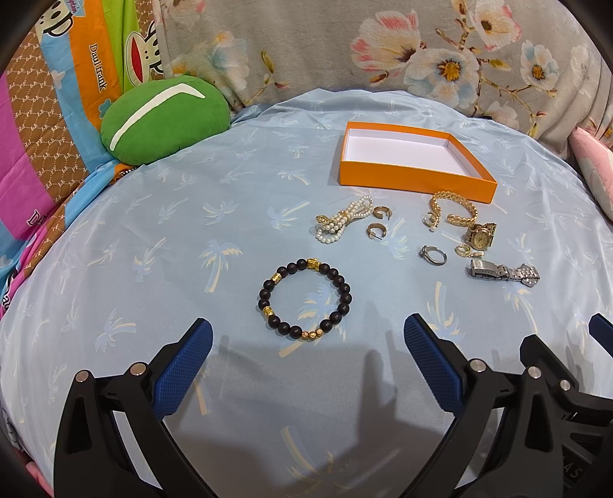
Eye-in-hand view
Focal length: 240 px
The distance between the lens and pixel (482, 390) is 0.049 m.
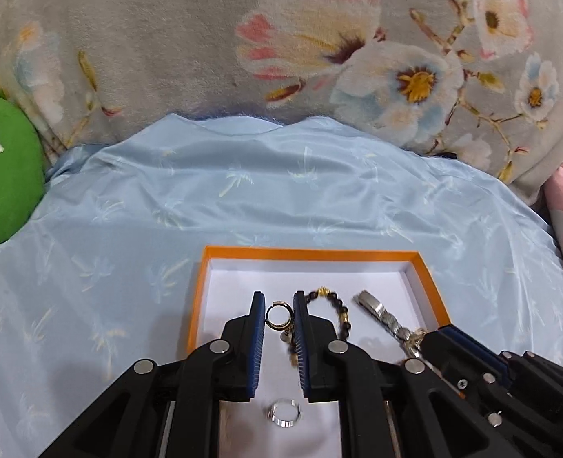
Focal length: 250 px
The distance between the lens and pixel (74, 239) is 0.207 m.
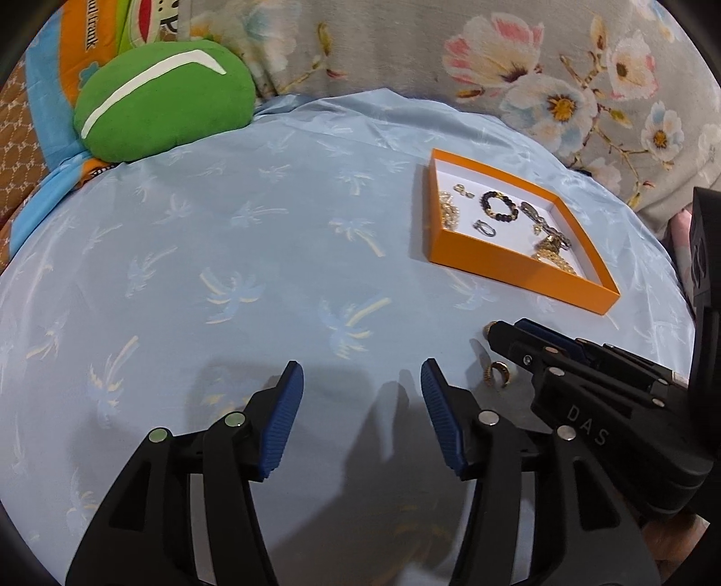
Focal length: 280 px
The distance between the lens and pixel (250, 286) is 0.166 m.
